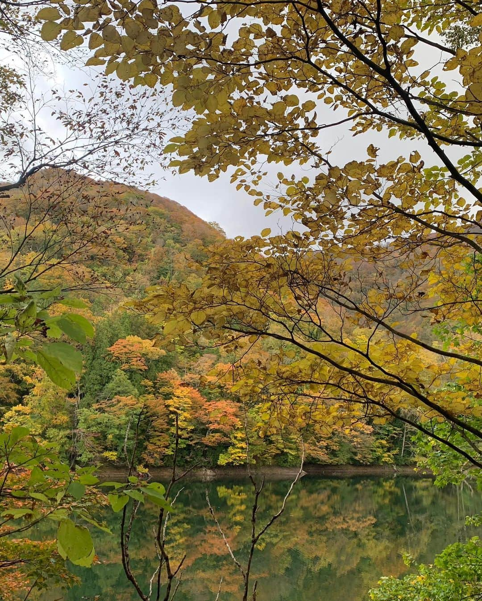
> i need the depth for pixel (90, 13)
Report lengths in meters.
Approximately 0.874m.
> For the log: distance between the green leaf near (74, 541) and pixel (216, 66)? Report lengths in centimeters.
The distance is about 91.8cm.
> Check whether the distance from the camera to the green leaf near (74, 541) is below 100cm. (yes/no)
yes
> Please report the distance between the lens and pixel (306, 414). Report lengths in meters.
About 1.087m from the camera.
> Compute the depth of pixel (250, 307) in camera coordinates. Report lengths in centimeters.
Roughly 100.2cm.
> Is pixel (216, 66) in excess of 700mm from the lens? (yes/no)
yes
